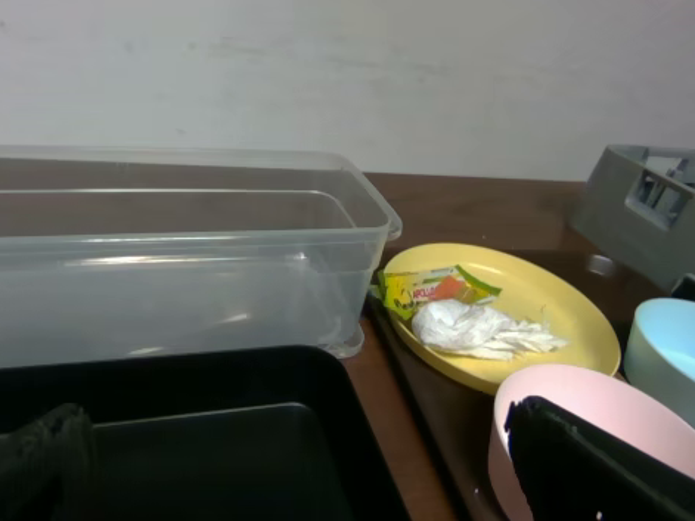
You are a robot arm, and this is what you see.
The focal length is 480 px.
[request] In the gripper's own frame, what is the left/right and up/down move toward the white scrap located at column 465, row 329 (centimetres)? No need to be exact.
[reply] right: 12 cm and down: 12 cm
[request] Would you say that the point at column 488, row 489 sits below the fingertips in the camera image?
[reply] yes
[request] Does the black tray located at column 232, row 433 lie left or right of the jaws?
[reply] left
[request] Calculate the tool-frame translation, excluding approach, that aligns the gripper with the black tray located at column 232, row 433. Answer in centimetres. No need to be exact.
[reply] left: 4 cm and down: 14 cm
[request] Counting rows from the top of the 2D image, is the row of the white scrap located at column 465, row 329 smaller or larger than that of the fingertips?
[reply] smaller
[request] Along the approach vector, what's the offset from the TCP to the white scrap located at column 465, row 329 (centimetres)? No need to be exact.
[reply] 21 cm
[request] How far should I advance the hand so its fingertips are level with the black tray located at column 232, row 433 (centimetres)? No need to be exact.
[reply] 13 cm
